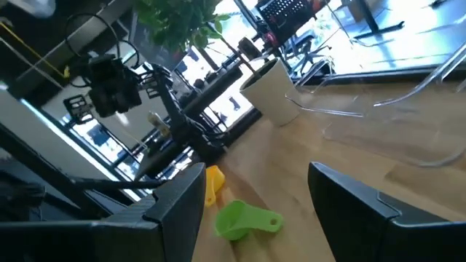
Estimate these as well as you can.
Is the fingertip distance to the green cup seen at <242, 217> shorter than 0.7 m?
Yes

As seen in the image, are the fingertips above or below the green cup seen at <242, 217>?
Above

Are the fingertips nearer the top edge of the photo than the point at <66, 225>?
Yes

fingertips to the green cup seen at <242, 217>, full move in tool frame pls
0.004 m left, 0.202 m down and 0.205 m forward

